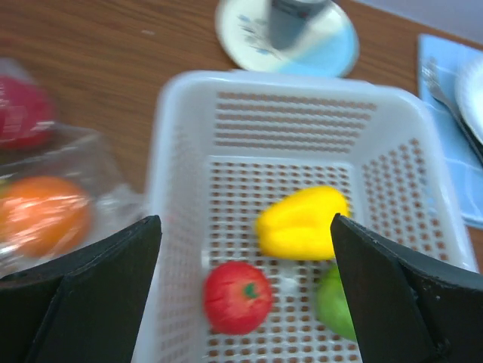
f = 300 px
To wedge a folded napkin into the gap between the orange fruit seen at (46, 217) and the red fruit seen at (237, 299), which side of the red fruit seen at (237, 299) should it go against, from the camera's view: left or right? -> left
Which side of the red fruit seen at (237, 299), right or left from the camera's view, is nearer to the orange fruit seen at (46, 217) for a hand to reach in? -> left
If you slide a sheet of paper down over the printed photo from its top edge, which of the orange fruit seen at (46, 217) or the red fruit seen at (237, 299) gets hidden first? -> the orange fruit
